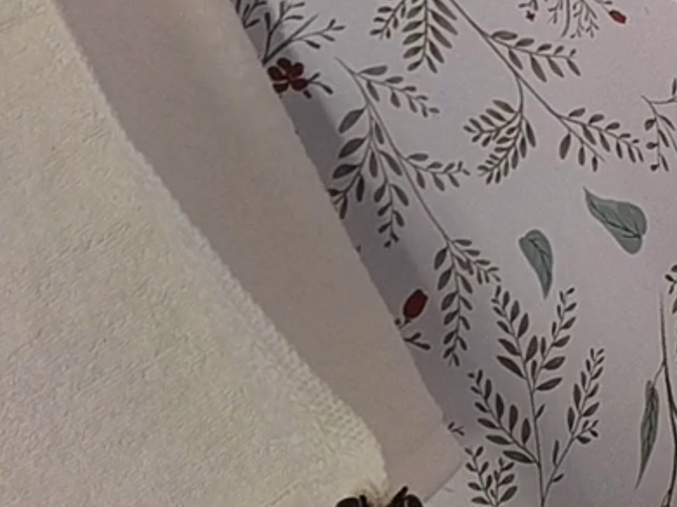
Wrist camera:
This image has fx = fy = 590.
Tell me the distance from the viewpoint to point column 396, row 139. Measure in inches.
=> 7.6in
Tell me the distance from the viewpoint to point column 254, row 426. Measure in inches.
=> 6.8in
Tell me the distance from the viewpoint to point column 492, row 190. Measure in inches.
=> 7.7in
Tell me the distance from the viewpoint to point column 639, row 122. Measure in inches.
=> 8.3in
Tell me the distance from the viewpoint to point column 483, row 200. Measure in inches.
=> 7.7in
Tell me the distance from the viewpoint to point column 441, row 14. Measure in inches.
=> 7.9in
